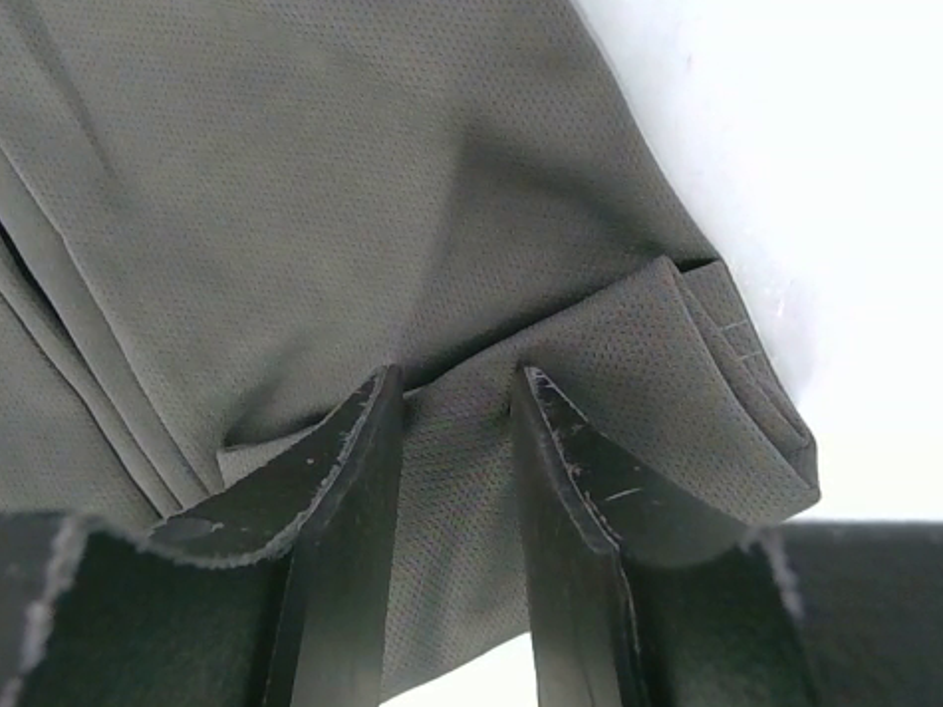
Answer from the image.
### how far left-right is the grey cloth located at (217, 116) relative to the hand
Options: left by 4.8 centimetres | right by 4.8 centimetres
left by 4.8 centimetres

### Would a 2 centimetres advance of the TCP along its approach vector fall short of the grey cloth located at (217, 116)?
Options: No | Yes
Yes

